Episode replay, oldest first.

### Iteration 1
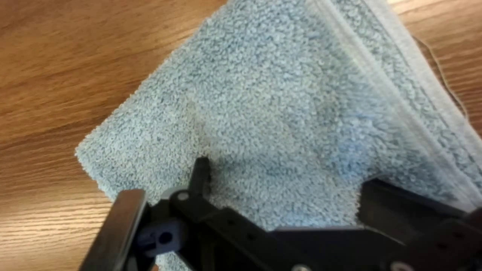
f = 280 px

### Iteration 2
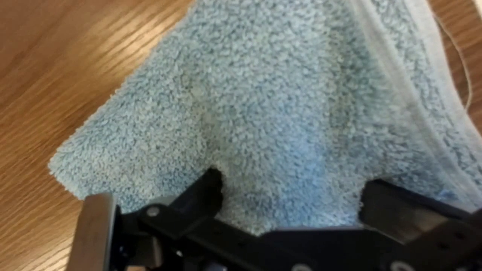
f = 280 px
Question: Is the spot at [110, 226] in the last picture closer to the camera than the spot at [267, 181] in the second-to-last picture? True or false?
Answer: True

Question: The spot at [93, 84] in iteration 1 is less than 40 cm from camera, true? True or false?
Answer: True


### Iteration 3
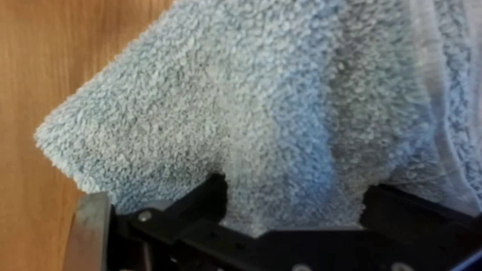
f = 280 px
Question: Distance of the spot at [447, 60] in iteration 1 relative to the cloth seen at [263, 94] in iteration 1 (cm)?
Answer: 8.4 cm

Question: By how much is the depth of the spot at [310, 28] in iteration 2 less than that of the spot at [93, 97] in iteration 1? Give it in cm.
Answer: 7.0 cm

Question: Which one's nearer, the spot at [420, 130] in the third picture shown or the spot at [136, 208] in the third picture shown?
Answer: The spot at [420, 130] in the third picture shown

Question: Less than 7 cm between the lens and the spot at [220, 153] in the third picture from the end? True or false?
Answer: False

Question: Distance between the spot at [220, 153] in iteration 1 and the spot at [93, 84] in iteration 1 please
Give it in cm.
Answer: 10.6 cm

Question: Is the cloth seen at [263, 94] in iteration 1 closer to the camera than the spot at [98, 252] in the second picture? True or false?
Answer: False

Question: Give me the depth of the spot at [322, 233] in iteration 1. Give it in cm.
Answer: 9.4 cm

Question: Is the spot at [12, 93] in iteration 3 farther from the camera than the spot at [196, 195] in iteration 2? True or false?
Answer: True

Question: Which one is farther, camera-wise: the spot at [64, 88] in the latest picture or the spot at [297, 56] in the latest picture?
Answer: The spot at [64, 88] in the latest picture

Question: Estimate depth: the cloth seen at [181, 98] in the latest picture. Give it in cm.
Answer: 12.6 cm

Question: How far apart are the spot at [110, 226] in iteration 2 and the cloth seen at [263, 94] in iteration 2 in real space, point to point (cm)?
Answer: 8.3 cm

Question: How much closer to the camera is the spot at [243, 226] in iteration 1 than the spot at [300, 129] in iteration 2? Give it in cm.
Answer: 4.8 cm

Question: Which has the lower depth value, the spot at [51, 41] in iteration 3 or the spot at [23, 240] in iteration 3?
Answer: The spot at [51, 41] in iteration 3

